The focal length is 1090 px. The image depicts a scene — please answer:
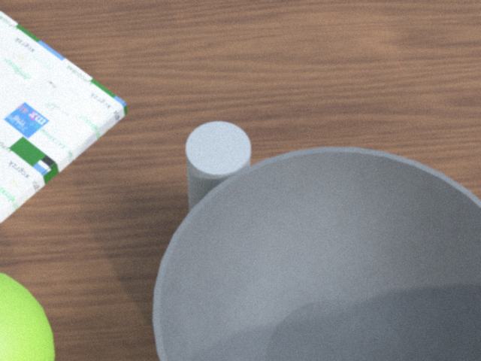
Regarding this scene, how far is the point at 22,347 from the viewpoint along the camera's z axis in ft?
1.546

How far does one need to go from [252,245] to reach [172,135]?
100 millimetres

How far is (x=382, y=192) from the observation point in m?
0.538

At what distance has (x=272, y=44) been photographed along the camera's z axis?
0.647m

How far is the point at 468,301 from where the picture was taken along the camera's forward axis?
0.525 m

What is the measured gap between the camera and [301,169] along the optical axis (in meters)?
0.531

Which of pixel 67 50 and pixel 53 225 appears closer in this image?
pixel 53 225

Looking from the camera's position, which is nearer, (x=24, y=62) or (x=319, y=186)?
(x=319, y=186)

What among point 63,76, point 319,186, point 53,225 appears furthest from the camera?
point 63,76

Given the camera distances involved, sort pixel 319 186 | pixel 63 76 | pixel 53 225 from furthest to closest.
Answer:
1. pixel 63 76
2. pixel 53 225
3. pixel 319 186

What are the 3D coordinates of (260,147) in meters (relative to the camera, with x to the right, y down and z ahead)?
(0.011, -0.018, 0.606)

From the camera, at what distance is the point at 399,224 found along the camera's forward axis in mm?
543

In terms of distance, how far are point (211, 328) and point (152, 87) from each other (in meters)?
0.167

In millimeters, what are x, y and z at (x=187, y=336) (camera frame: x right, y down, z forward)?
(-25, 72, 506)

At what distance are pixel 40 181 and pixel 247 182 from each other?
0.128 meters

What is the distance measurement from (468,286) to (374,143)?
0.115 metres

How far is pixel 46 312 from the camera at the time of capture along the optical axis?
1.799 ft

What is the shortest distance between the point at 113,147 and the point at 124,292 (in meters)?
0.091

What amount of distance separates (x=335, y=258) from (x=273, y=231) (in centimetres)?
3.6

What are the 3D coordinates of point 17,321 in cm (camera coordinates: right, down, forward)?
(-9.7, 6.1, 47.4)

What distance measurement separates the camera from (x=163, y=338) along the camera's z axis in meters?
0.473

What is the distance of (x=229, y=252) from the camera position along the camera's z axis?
0.534 meters
